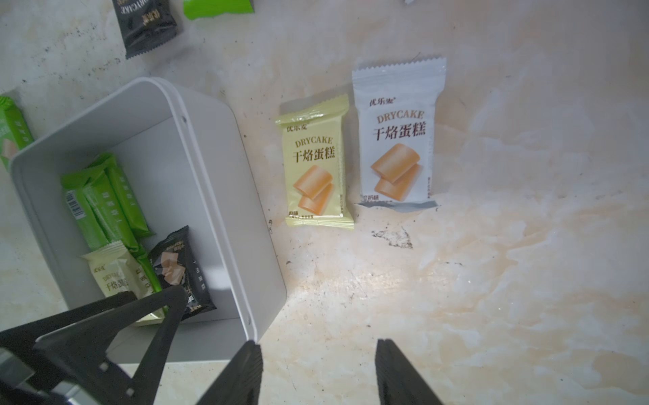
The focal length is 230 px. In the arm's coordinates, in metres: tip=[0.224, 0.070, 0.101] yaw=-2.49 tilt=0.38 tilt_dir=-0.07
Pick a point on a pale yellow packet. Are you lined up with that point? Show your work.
Pale yellow packet: at (312, 127)
Spot straight below the gripper: (354, 254)
Gap right in the picture ~ -0.030 m
Gap up in the picture ~ 0.089 m
Picture right, in the arm's axes = (cos(yaw), sin(yaw)) = (cos(-2.49), sin(-2.49)) = (-0.795, -0.606)
Picture up, in the arm's axes = (-sin(yaw), cos(yaw)) = (0.606, -0.795)
Move = gap right * picture right + gap up * picture up = -0.030 * (-0.795, -0.606) + 0.089 * (0.606, -0.795) = (0.078, -0.053) m
New position = tip + move = (0.224, 0.070) + (0.078, -0.053) = (0.302, 0.017) m
Length of the move = sqrt(0.078**2 + (-0.053)**2) = 0.094 m
Lined up (within 0.02 m)? 0.094 >= 0.02, so no
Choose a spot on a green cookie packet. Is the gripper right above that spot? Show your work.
Green cookie packet: at (106, 161)
Spot straight below the gripper: (354, 254)
Gap right in the picture ~ -0.229 m
Gap up in the picture ~ 0.067 m
Picture right, in the arm's axes = (cos(yaw), sin(yaw)) = (cos(-2.49), sin(-2.49)) = (-0.795, -0.606)
Picture up, in the arm's axes = (-sin(yaw), cos(yaw)) = (0.606, -0.795)
Move = gap right * picture right + gap up * picture up = -0.229 * (-0.795, -0.606) + 0.067 * (0.606, -0.795) = (0.223, 0.086) m
New position = tip + move = (0.224, 0.070) + (0.223, 0.086) = (0.447, 0.156) m
Length of the move = sqrt(0.223**2 + 0.086**2) = 0.239 m
Lined up (within 0.02 m)? 0.239 >= 0.02, so no
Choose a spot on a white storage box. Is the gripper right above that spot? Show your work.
White storage box: at (170, 131)
Spot straight below the gripper: (354, 254)
Gap right in the picture ~ -0.166 m
Gap up in the picture ~ 0.091 m
Picture right, in the arm's axes = (cos(yaw), sin(yaw)) = (cos(-2.49), sin(-2.49)) = (-0.795, -0.606)
Picture up, in the arm's axes = (-sin(yaw), cos(yaw)) = (0.606, -0.795)
Move = gap right * picture right + gap up * picture up = -0.166 * (-0.795, -0.606) + 0.091 * (0.606, -0.795) = (0.187, 0.028) m
New position = tip + move = (0.224, 0.070) + (0.187, 0.028) = (0.411, 0.098) m
Length of the move = sqrt(0.187**2 + 0.028**2) = 0.189 m
Lined up (within 0.02 m)? 0.189 >= 0.02, so no
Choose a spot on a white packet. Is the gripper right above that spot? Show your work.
White packet: at (397, 91)
Spot straight below the gripper: (354, 254)
Gap right in the picture ~ 0.024 m
Gap up in the picture ~ 0.107 m
Picture right, in the arm's axes = (cos(yaw), sin(yaw)) = (cos(-2.49), sin(-2.49)) = (-0.795, -0.606)
Picture up, in the arm's axes = (-sin(yaw), cos(yaw)) = (0.606, -0.795)
Move = gap right * picture right + gap up * picture up = 0.024 * (-0.795, -0.606) + 0.107 * (0.606, -0.795) = (0.046, -0.100) m
New position = tip + move = (0.224, 0.070) + (0.046, -0.100) = (0.270, -0.030) m
Length of the move = sqrt(0.046**2 + (-0.100)**2) = 0.110 m
Lined up (within 0.02 m)? 0.110 >= 0.02, so no
